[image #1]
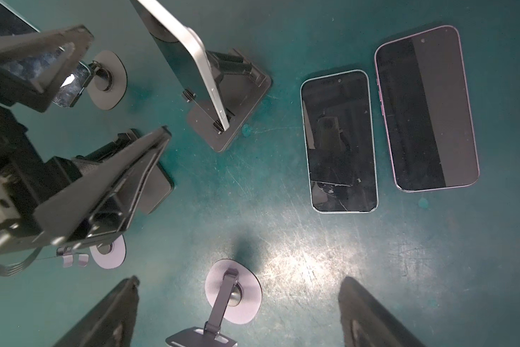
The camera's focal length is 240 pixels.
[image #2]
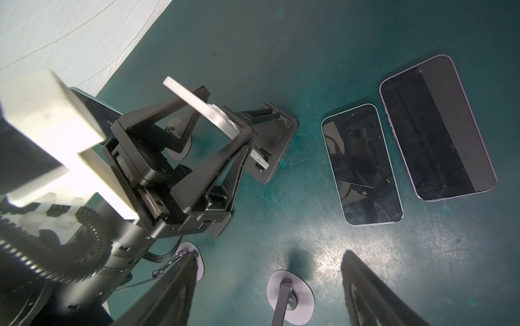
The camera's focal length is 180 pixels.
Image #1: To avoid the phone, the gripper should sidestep left.
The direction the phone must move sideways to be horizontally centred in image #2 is left.
